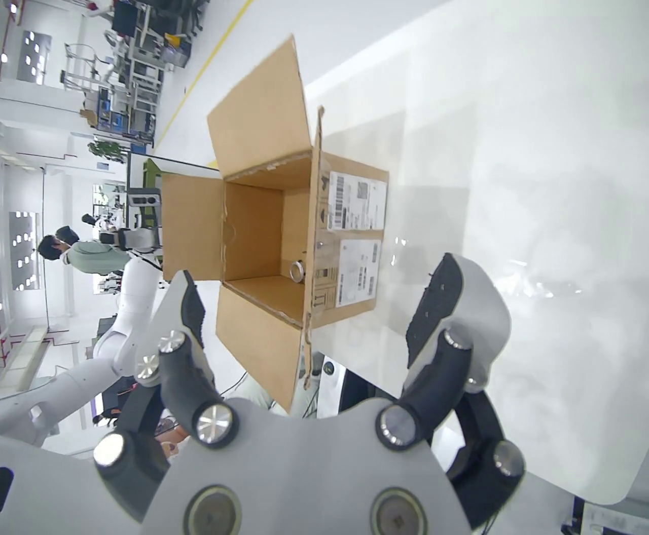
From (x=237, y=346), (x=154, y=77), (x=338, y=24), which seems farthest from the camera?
(x=154, y=77)

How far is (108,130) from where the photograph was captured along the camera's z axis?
15.514ft

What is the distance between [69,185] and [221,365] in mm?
5363

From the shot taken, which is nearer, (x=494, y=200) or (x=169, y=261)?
(x=494, y=200)

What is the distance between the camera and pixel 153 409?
7.1 centimetres

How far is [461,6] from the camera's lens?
292mm

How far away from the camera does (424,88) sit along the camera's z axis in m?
0.341

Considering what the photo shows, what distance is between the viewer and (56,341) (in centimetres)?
445.6

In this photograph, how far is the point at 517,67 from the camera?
25.3 cm

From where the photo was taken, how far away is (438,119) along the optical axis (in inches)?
12.93

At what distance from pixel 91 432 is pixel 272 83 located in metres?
6.590

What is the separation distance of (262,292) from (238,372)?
2.126 meters

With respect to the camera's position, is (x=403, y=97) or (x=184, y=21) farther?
(x=184, y=21)

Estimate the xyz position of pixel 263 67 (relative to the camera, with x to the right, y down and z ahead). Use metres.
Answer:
(-0.069, -0.246, 0.304)

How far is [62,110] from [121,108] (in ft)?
4.500

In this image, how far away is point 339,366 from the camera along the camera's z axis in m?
0.805

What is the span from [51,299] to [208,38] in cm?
547.5

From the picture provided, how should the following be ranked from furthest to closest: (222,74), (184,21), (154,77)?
(154,77) → (184,21) → (222,74)

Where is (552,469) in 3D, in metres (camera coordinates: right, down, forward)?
(0.274, 0.247, 0.237)

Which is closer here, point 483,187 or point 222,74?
point 483,187

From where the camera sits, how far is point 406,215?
374 mm

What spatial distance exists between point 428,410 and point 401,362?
371mm

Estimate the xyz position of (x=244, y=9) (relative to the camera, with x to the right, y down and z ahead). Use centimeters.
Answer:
(-69.3, -239.6, 217.5)
